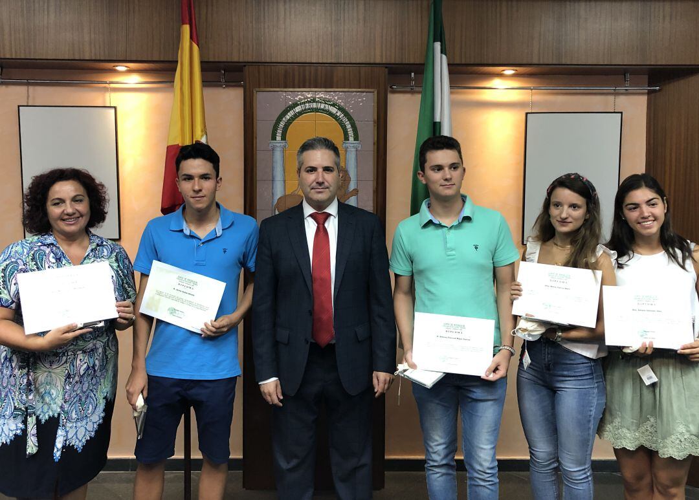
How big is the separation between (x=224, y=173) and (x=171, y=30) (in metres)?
0.89

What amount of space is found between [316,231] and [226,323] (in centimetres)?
55

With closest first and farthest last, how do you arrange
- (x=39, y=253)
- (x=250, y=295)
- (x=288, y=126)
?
(x=39, y=253) → (x=250, y=295) → (x=288, y=126)

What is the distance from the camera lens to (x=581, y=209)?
2117mm

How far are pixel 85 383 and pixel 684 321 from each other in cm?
235

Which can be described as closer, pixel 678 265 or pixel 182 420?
pixel 678 265

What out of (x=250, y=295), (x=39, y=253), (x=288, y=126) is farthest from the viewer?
(x=288, y=126)

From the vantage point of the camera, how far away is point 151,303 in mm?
2215

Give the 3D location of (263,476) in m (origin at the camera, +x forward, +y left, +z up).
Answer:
(3.22, 0.52, -1.38)

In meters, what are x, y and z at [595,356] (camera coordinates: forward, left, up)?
(2.13, -0.99, -0.43)

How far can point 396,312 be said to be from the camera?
235 cm

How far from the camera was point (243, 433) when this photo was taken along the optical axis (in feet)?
10.9

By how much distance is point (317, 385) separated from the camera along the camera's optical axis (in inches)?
87.8

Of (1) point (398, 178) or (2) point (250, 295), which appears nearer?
(2) point (250, 295)

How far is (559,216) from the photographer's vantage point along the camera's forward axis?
6.98 ft

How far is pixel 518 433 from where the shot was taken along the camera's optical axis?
362cm

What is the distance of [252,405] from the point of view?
125 inches

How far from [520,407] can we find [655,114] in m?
2.32

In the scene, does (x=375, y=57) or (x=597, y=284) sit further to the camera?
(x=375, y=57)

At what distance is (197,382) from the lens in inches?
88.3

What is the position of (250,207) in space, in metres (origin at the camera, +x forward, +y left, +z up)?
(3.14, 0.59, 0.25)

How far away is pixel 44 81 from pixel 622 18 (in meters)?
3.63

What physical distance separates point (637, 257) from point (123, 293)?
6.99 ft
